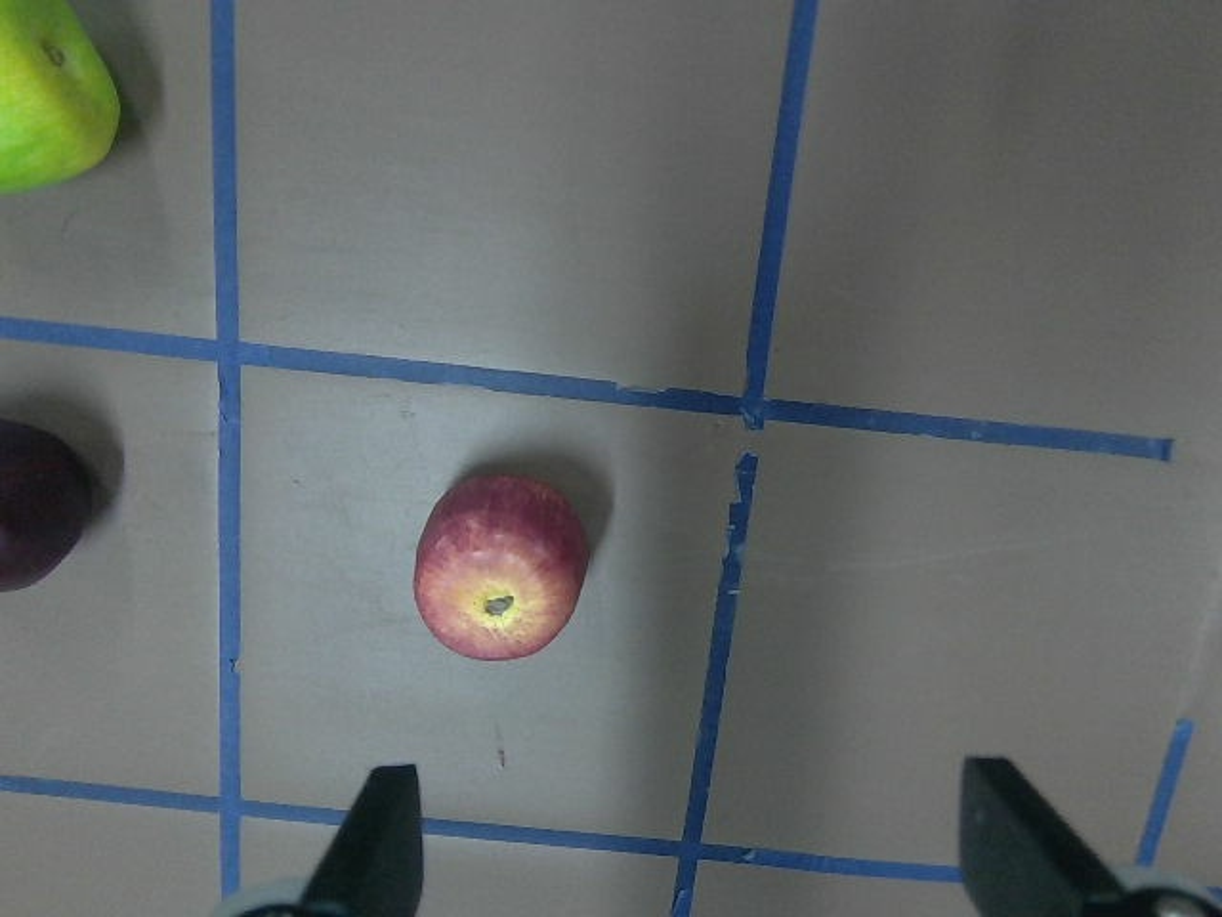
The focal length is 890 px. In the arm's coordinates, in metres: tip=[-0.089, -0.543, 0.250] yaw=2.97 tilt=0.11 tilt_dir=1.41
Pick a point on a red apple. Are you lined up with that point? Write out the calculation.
Red apple: pixel (503, 554)
Going straight down, the gripper lands at: (644, 464)
Offset right in the picture ≈ -0.060 m
Offset up in the picture ≈ -0.023 m
Picture right, in the arm's axes = (cos(yaw), sin(yaw)) = (cos(2.97), sin(2.97)) = (-0.985, 0.171)
Picture up, in the arm's axes = (-sin(yaw), cos(yaw)) = (-0.171, -0.985)
Move = offset right * picture right + offset up * picture up = -0.060 * (-0.985, 0.171) + (-0.023) * (-0.171, -0.985) = (0.063, 0.012) m
Target = tip + move = (-0.089, -0.543) + (0.063, 0.012) = (-0.026, -0.531) m
Length of the move = sqrt(0.063^2 + 0.012^2) = 0.064 m
Lined up (within 0.02 m)? 0.064 >= 0.02, so no
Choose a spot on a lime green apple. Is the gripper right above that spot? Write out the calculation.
Lime green apple: pixel (58, 86)
Going straight down, the gripper lands at: (644, 464)
Offset right in the picture ≈ -0.215 m
Offset up in the picture ≈ 0.161 m
Picture right, in the arm's axes = (cos(yaw), sin(yaw)) = (cos(2.97), sin(2.97)) = (-0.985, 0.171)
Picture up, in the arm's axes = (-sin(yaw), cos(yaw)) = (-0.171, -0.985)
Move = offset right * picture right + offset up * picture up = -0.215 * (-0.985, 0.171) + 0.161 * (-0.171, -0.985) = (0.184, -0.195) m
Target = tip + move = (-0.089, -0.543) + (0.184, -0.195) = (0.095, -0.738) m
Length of the move = sqrt(0.184^2 + (-0.195)^2) = 0.268 m
Lined up (within 0.02 m)? 0.268 >= 0.02, so no
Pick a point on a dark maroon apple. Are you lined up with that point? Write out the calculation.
Dark maroon apple: pixel (44, 482)
Going straight down, the gripper lands at: (644, 464)
Offset right in the picture ≈ -0.258 m
Offset up in the picture ≈ 0.007 m, after correcting for the viewing angle (in raw pixels, the point is below the landing spot)
Picture right, in the arm's axes = (cos(yaw), sin(yaw)) = (cos(2.97), sin(2.97)) = (-0.985, 0.171)
Picture up, in the arm's axes = (-sin(yaw), cos(yaw)) = (-0.171, -0.985)
Move = offset right * picture right + offset up * picture up = -0.258 * (-0.985, 0.171) + 0.007 * (-0.171, -0.985) = (0.253, -0.051) m
Target = tip + move = (-0.089, -0.543) + (0.253, -0.051) = (0.164, -0.594) m
Length of the move = sqrt(0.253^2 + (-0.051)^2) = 0.258 m
Lined up (within 0.02 m)? 0.258 >= 0.02, so no
